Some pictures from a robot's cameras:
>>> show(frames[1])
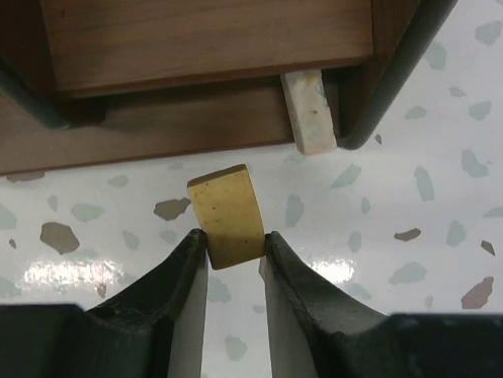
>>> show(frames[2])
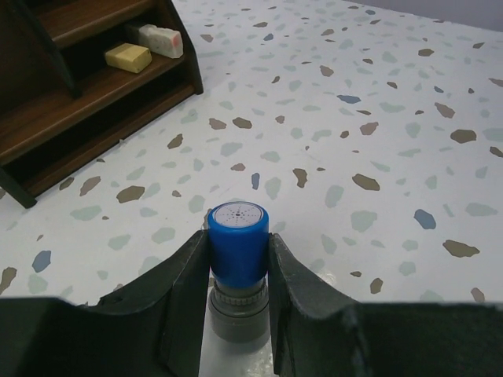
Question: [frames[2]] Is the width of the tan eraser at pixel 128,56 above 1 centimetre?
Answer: yep

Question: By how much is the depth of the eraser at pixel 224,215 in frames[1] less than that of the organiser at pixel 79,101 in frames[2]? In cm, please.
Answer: 9.7 centimetres

